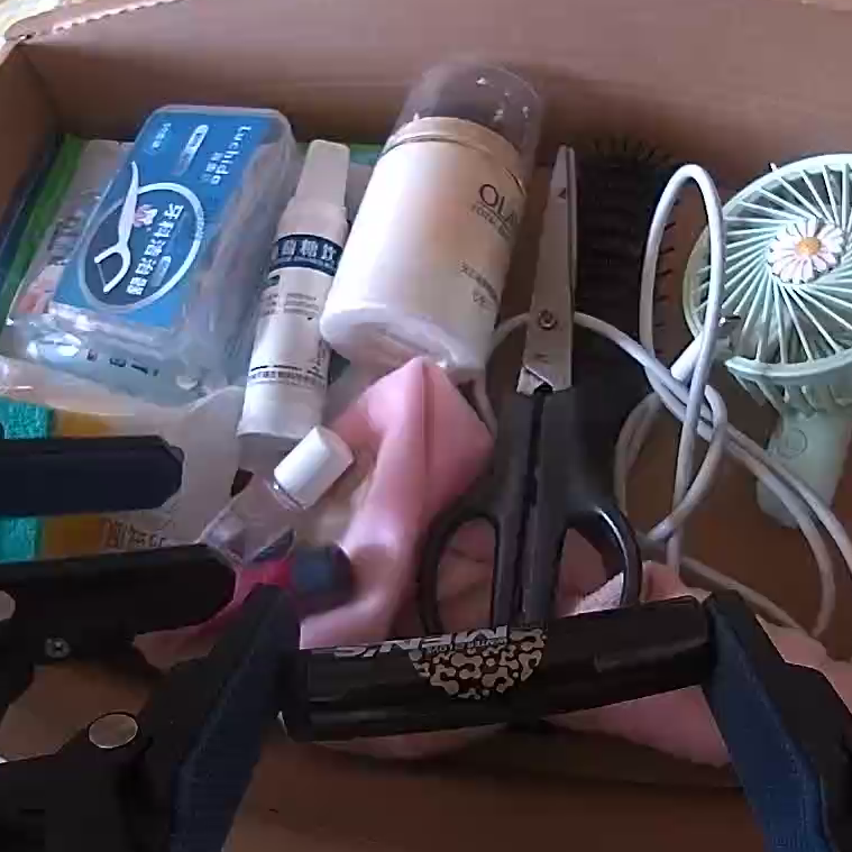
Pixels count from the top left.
**Question:** If you extend the line from the white bottle at pixel <440, 240> through the green hand fan at pixel <827, 285> beyond the green hand fan at pixel <827, 285>, does it keep heading left or right horizontally?
**Answer:** Right

**Question:** Which would be the incorrect pick if the instruction was 'take the one on the left in this view', the black tube at pixel <502, 660> or the green hand fan at pixel <827, 285>?
**Answer:** The green hand fan

**Question:** If a grayscale depth render shows close things white and distant things black, which would be whiter, the white bottle at pixel <440, 240> or the black tube at pixel <502, 660>?
**Answer:** The black tube

**Question:** If the black tube at pixel <502, 660> were picked up and set down right beside the white bottle at pixel <440, 240>, would it have moved mostly toward the camera or away from the camera?
**Answer:** Away from the camera

